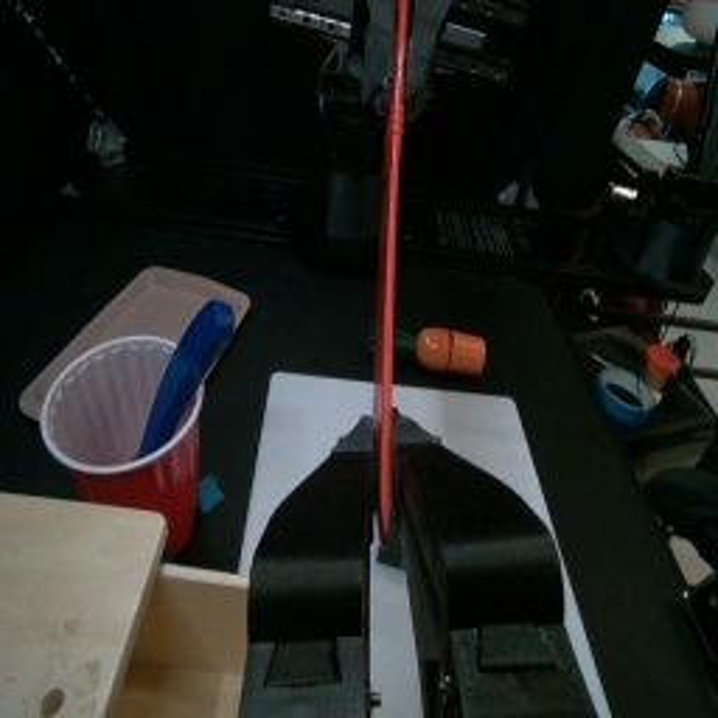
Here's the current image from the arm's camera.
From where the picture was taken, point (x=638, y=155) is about 28 in away.
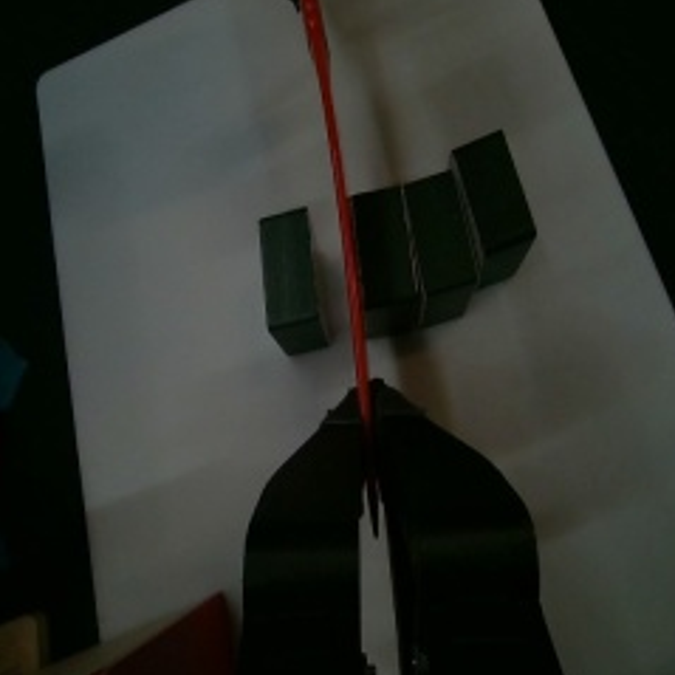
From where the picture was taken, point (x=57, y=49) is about 9 in away.
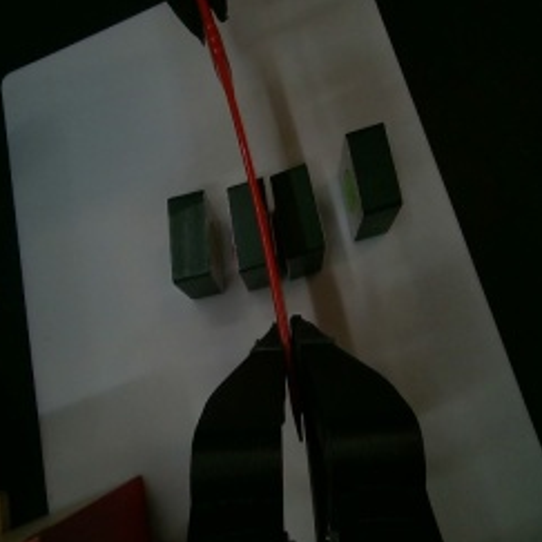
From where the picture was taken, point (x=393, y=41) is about 9 in away.
